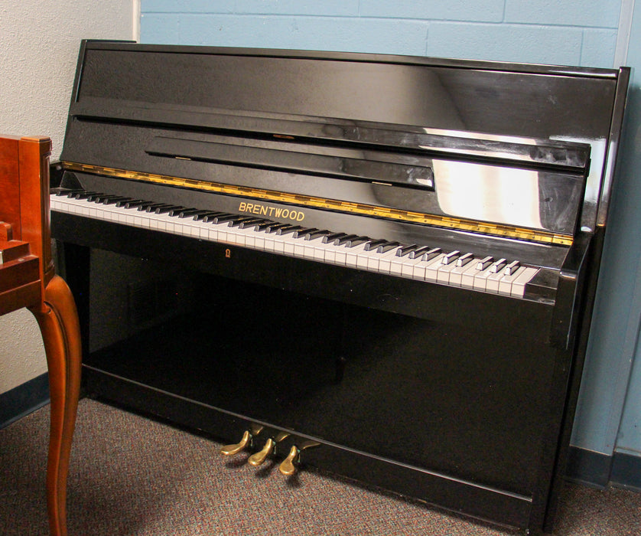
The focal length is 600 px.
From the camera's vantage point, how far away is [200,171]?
1.64 meters

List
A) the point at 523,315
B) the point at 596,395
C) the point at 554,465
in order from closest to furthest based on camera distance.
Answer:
the point at 523,315 < the point at 554,465 < the point at 596,395

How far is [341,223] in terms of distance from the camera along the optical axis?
1.47 meters

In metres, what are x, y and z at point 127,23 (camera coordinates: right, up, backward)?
(-0.68, 0.87, -2.12)

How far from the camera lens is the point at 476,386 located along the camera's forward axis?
1524mm

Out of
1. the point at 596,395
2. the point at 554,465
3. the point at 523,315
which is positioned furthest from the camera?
the point at 596,395

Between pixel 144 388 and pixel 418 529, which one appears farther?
pixel 144 388

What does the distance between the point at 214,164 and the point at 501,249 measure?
0.80 meters

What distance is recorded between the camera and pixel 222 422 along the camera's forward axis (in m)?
1.79

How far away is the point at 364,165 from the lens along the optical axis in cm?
148

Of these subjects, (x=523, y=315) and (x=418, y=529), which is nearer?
(x=523, y=315)

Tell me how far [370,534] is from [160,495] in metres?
0.56

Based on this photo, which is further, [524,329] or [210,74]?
[210,74]

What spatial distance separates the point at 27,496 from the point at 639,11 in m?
1.97

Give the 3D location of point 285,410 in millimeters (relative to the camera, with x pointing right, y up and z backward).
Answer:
(-102, -418, -1756)

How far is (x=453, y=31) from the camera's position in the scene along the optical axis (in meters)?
1.72

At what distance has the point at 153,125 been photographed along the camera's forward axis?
5.67 ft

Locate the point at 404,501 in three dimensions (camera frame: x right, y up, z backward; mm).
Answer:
(228, -635, -1629)

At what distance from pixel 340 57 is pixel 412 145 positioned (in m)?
0.35

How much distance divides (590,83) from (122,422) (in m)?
1.65

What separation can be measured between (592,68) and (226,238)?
0.91 metres

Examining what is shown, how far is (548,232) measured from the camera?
50.6 inches

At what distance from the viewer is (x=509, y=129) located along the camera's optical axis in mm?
1439
